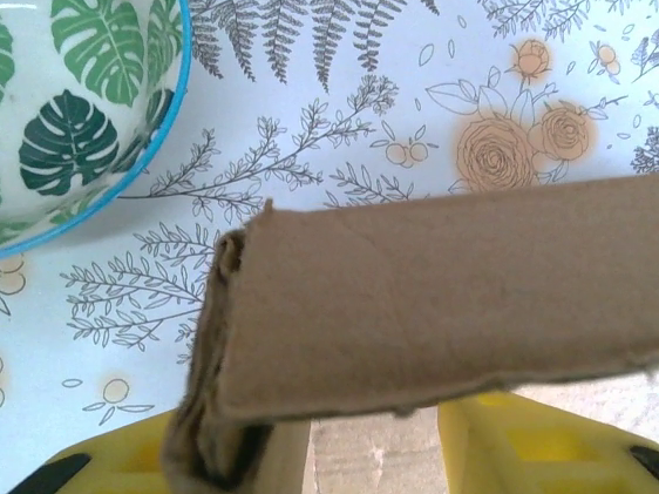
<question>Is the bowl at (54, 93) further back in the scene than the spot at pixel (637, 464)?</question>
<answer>Yes.</answer>
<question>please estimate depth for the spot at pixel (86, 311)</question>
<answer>16.6 cm.</answer>
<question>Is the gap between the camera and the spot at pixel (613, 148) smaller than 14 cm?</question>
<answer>No.</answer>
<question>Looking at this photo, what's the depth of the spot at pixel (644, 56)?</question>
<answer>Looks like 22.8 cm.</answer>
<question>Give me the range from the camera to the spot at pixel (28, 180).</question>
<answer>Roughly 15.6 cm from the viewpoint.</answer>
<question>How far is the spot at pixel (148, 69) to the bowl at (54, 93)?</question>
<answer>I'd say 3.9 cm.</answer>
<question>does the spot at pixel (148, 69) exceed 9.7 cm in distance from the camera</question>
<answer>Yes.</answer>
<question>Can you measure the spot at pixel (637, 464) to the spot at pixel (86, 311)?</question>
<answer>Roughly 16.7 cm in a straight line.</answer>
